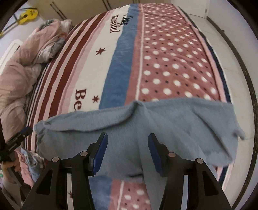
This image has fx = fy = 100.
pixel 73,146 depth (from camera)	26.7cm.
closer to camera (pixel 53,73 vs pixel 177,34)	Pixel 177,34.
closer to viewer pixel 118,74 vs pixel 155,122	Pixel 155,122.
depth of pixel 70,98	33.6cm.
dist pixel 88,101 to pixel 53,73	41.0cm.
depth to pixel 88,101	30.4cm.
